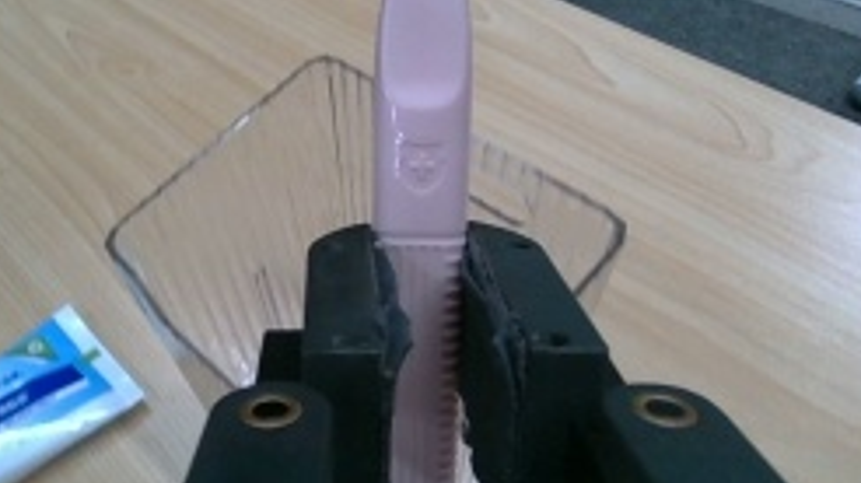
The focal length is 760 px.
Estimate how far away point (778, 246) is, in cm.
31.8
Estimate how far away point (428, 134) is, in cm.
9.0
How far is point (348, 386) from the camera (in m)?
0.074
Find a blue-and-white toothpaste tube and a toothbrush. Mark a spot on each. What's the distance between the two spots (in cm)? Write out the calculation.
Blue-and-white toothpaste tube: pixel (50, 390), depth ~ 28.6 cm
Toothbrush: pixel (421, 57), depth ~ 8.8 cm
Difference across the image ~ 14.3 cm
Depth difference = 28.6 - 8.8 = 19.8 cm
Distance = sqrt(difference across the image**2 + depth difference**2) = sqrt(14.3**2 + 19.8**2) = 24.4 cm
